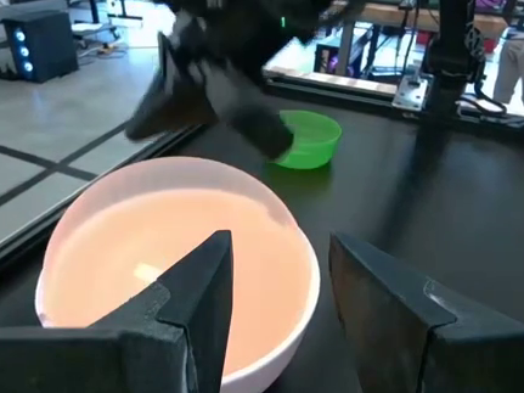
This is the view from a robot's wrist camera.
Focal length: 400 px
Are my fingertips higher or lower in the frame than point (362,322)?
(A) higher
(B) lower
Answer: A
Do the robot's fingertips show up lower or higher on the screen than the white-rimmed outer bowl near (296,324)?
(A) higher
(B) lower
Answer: A
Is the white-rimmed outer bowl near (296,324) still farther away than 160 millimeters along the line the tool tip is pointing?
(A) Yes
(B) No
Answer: B
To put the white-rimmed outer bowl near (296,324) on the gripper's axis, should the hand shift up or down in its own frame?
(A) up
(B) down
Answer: B
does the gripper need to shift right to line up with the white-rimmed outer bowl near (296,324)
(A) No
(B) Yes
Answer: B
